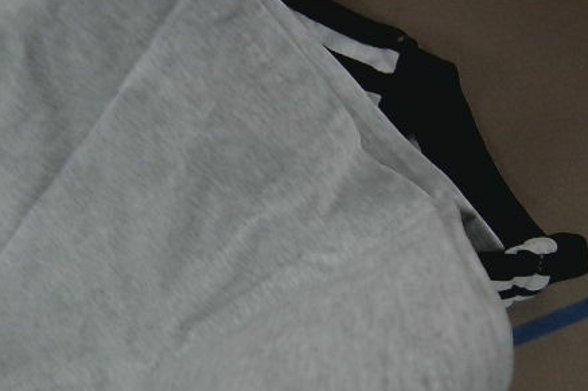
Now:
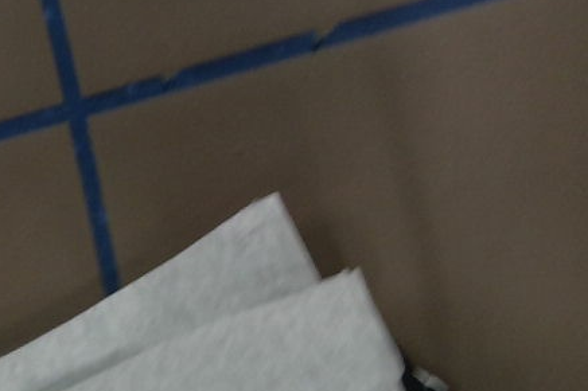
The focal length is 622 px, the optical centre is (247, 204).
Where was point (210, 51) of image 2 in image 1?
out of view
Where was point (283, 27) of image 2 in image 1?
out of view
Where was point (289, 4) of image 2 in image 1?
out of view
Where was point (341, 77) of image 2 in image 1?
out of view
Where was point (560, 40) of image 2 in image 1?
out of view
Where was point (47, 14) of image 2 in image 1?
out of view
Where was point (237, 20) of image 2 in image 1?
out of view
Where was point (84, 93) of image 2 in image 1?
out of view
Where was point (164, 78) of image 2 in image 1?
out of view
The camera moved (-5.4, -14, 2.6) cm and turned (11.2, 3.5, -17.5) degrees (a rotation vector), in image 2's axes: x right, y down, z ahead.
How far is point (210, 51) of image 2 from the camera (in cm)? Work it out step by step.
In image 1: out of view, so can't triangulate
Depth ≈ 30.0 cm
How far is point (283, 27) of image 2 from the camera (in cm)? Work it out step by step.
In image 1: out of view, so can't triangulate
Depth ≈ 29.3 cm
